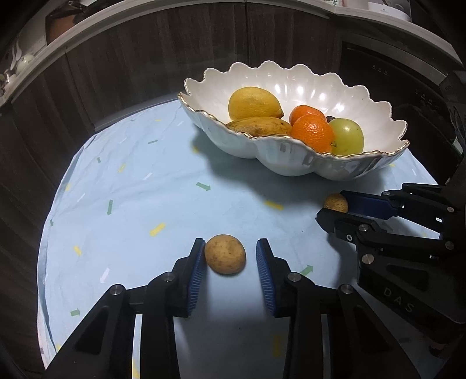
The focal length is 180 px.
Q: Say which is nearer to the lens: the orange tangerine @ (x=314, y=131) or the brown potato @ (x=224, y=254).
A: The brown potato.
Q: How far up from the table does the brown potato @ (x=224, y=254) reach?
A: Around 0.020 meters.
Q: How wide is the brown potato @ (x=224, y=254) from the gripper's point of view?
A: Around 0.026 meters.
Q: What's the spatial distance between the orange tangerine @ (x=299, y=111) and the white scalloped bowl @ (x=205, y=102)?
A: Around 0.116 meters.
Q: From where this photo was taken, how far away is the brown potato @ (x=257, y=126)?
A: Around 0.140 meters.
